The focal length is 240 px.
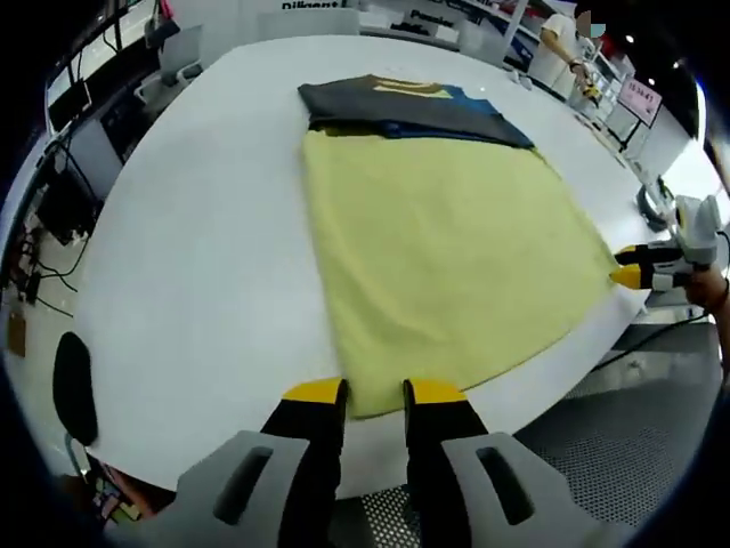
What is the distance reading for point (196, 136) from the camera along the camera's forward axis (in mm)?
205

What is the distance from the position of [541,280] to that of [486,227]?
6.9 centimetres

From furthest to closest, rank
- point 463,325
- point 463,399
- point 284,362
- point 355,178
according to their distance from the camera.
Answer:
1. point 355,178
2. point 463,325
3. point 284,362
4. point 463,399

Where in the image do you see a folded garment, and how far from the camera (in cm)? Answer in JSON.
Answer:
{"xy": [410, 110], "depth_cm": 25.7}

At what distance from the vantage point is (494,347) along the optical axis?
143mm

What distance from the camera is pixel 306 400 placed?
0.09 m

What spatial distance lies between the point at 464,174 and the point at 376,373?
0.661ft

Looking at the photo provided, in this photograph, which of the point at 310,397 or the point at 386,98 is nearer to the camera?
the point at 310,397

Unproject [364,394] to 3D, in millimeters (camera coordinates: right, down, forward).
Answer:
(-4, 66, 122)

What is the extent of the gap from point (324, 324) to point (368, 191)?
0.360 feet

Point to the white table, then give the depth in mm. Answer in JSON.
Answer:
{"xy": [195, 218], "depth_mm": 155}

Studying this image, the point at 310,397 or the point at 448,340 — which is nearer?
the point at 310,397

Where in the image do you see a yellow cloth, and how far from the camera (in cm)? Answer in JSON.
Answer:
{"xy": [444, 239], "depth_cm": 17.4}

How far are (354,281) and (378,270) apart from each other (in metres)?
0.02

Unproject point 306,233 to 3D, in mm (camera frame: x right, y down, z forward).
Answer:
(-44, -28, 161)

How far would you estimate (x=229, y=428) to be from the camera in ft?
0.33

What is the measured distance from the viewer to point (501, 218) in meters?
0.20

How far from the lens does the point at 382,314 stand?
0.470 ft

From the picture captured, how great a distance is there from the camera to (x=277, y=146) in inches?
7.92

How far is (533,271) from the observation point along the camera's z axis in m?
0.18

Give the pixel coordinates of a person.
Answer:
(567, 45)
